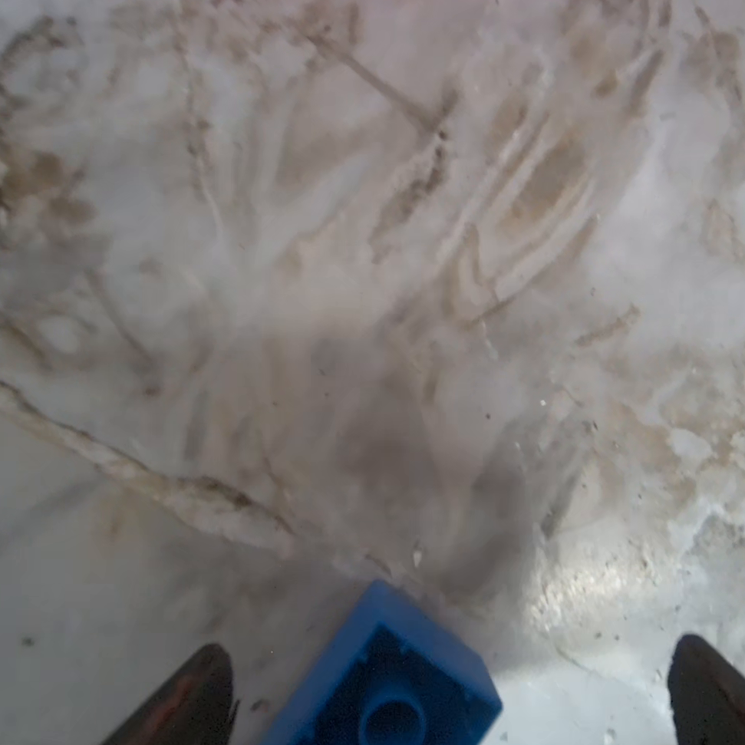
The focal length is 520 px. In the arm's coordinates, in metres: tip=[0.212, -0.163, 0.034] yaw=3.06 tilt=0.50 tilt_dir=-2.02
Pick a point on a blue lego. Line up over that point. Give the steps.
Blue lego: pixel (378, 729)
Going straight down, the gripper lands at: (434, 655)
Gap right in the picture ≈ -0.011 m
Gap up in the picture ≈ -0.012 m
Picture right, in the arm's axes = (cos(yaw), sin(yaw)) = (cos(3.06), sin(3.06)) = (-0.997, 0.082)
Picture up, in the arm's axes = (-sin(yaw), cos(yaw)) = (-0.082, -0.997)
Move = gap right × picture right + gap up × picture up = -0.011 × (-0.997, 0.082) + (-0.012) × (-0.082, -0.997) = (0.012, 0.011) m
Goal = tip + move = (0.212, -0.163) + (0.012, 0.011) = (0.224, -0.152) m
Distance to move = √(0.012² + 0.011²) = 0.016 m
Already lined up (within 0.02 m)? 0.016 < 0.02, so yes
